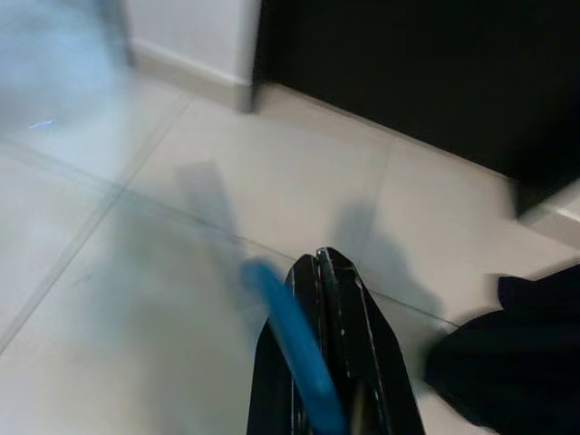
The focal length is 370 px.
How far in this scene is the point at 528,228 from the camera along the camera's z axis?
1043 mm

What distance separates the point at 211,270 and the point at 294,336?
0.77m

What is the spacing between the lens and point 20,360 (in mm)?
633

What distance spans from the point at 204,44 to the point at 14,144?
1.641 feet

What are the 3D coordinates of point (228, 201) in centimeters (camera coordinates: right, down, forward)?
(-15.4, -3.6, 88.7)

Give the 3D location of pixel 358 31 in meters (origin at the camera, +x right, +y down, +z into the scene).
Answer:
(0.156, -0.444, 0.881)

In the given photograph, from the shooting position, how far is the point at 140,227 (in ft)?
2.68

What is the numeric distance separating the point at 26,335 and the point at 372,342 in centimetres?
78.5

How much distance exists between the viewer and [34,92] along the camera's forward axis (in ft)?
3.02

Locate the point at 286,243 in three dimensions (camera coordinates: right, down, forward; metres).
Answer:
(-0.015, 0.062, 0.863)

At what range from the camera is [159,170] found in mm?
888

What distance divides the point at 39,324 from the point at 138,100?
0.60m

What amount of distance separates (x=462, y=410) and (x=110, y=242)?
785 millimetres

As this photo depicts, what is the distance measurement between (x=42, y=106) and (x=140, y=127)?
0.24 meters

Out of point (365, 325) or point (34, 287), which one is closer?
point (365, 325)

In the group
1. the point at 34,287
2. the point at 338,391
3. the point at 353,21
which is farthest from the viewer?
the point at 353,21

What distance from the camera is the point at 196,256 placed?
81.5 centimetres

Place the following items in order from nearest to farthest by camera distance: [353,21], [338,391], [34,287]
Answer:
1. [338,391]
2. [34,287]
3. [353,21]

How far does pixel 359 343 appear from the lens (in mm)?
71

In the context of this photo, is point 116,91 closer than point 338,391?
No

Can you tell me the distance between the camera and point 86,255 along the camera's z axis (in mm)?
760

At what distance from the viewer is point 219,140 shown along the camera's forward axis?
968 millimetres
